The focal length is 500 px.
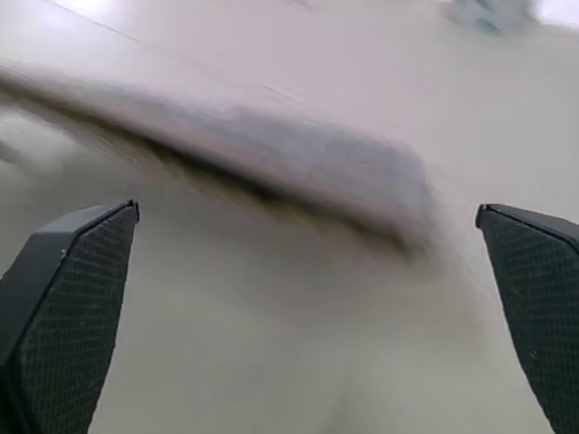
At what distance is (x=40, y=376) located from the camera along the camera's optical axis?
6.1 cm

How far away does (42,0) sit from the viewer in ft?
1.731

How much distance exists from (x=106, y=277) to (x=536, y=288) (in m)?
0.072

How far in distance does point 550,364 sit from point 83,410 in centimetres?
7.2

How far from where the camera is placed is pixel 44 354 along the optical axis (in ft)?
0.203

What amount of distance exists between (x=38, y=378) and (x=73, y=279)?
0.015 meters

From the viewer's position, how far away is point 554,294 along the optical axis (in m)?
0.081

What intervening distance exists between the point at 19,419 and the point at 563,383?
76 mm

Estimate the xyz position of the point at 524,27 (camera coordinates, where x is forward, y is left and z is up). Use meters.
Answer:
(0.566, -0.268, 0.218)

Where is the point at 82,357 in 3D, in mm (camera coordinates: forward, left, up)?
(73, 31, -21)

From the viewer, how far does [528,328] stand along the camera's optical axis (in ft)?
0.291

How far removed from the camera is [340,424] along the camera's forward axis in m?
0.157

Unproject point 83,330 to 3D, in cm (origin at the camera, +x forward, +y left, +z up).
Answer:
(7.4, 3.1, -1.7)

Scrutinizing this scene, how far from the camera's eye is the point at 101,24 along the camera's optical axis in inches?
18.96

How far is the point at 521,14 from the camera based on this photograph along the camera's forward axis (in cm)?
56.8

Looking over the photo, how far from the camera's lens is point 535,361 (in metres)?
0.086
